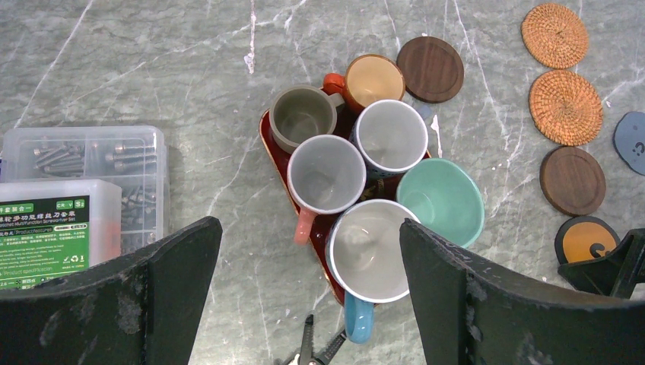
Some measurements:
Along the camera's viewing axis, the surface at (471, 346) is three inches out.
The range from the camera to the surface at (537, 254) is sixteen inches.
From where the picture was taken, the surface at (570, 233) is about sixteen inches away.
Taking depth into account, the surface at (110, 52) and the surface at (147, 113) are three inches apart.
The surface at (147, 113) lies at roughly fourteen inches from the camera.
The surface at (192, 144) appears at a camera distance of fourteen inches.
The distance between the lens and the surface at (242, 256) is fourteen inches.
